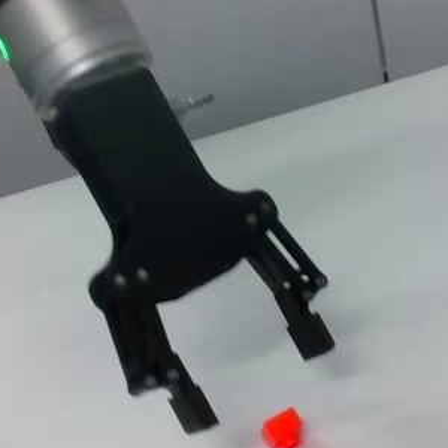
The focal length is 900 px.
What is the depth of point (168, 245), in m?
0.370
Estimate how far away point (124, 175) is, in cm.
36.6
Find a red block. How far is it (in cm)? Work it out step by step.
Position in the image: (284, 430)
Opposite edges: (265, 443), (303, 424)
Apparent size = sqrt((303 - 265)^2 + (443 - 424)^2) = 42 px
Physical size: about 1.9 cm
Depth = focal length * physical size / apparent size = 900 * 1.9 / 42 = 40.7 cm
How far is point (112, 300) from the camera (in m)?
0.366
